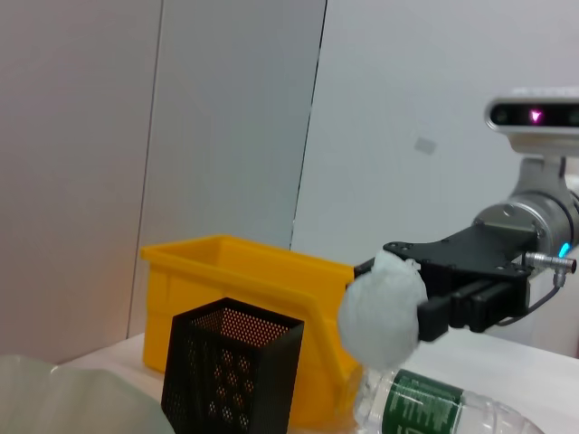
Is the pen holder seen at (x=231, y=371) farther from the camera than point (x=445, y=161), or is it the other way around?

point (x=445, y=161)

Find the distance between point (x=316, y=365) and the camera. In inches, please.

17.8 in

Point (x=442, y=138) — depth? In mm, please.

868 mm

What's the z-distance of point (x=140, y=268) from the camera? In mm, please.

613 mm

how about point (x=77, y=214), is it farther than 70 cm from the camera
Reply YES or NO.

NO

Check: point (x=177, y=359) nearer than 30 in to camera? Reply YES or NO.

YES

